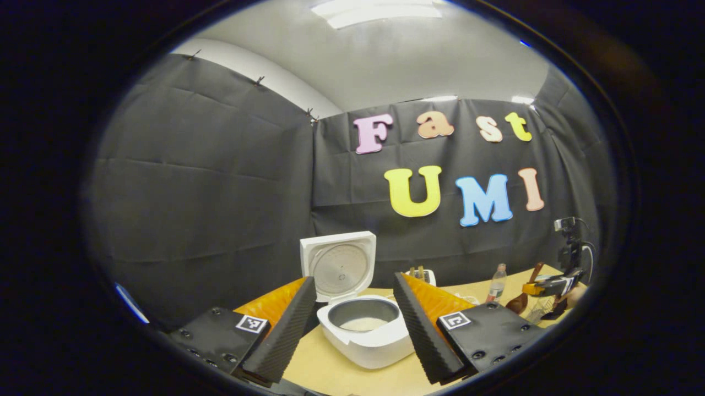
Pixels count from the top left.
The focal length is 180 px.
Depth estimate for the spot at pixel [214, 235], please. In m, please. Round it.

0.57

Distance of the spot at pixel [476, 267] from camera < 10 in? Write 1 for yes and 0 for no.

0

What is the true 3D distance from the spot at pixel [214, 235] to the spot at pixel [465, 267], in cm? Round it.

130

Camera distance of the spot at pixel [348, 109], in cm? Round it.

303

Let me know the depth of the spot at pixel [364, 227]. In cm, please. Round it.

106

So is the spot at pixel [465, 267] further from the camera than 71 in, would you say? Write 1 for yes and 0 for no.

0

